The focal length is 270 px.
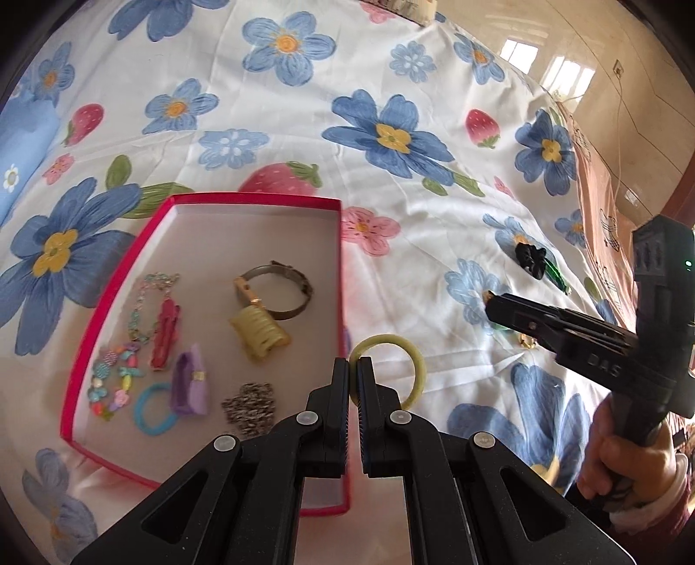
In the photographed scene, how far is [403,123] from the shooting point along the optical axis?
491 mm

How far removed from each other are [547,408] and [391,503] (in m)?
0.190

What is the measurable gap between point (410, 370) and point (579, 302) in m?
0.396

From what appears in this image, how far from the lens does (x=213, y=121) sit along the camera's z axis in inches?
13.42

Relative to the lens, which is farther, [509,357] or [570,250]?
[570,250]

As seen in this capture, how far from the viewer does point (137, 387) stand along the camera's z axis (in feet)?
0.477

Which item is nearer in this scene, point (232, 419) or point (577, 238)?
point (232, 419)

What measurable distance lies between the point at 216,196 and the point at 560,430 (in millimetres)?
449

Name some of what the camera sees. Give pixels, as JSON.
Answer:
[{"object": "yellow hair tie", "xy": [415, 361]}, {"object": "red box", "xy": [337, 261]}]

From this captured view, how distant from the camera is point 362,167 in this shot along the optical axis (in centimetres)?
38.3

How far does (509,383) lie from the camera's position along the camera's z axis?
0.212m

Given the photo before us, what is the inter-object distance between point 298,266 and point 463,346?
0.173 m

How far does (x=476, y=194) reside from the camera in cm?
46.9

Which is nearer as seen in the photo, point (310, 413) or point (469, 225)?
point (310, 413)

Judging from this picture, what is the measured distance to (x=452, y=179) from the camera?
0.465 metres

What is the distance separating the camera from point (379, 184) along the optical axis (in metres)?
0.365

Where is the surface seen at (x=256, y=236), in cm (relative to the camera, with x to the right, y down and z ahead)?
(-10.0, -6.4, 26.3)

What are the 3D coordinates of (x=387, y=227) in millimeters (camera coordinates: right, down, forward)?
(42, -84, 314)
